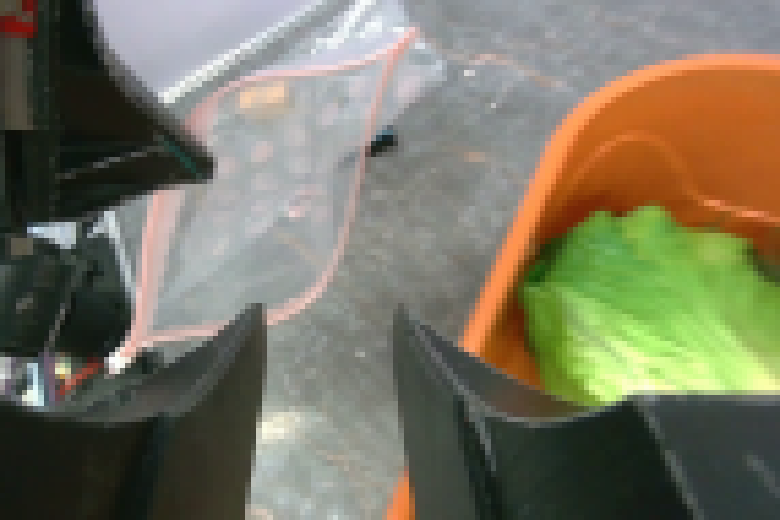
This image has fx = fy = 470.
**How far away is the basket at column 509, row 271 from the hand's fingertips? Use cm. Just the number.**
9.5

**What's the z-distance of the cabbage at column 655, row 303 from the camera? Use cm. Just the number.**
21.4

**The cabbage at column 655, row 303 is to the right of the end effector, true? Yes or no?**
Yes.

